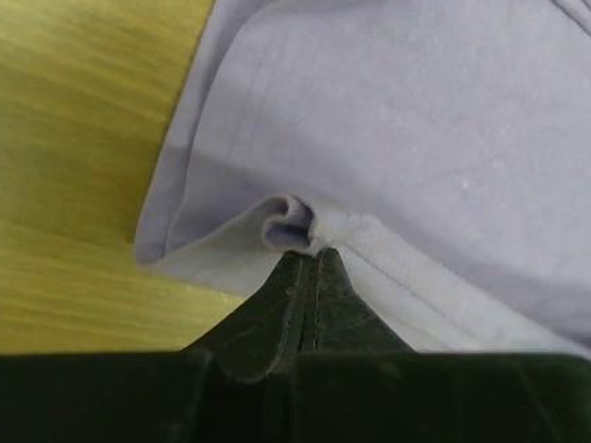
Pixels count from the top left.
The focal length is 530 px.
Point (340,273) is how far from the camera?
[a] 118 mm [b] 466 mm [c] 234 mm
Answer: a
Is point (571,249) less than 500 mm out from the lens?
[a] No [b] Yes
Answer: b
Estimate how far from the lens point (400,114) is.
[a] 209 mm [b] 427 mm
Answer: a
In terms of distance to the camera, which is greater: point (252,98) or point (525,159)?
[a] point (252,98) [b] point (525,159)
Answer: b
How far is point (546,55) from where the picture was taken?
[a] 225 mm [b] 402 mm [c] 719 mm
Answer: a
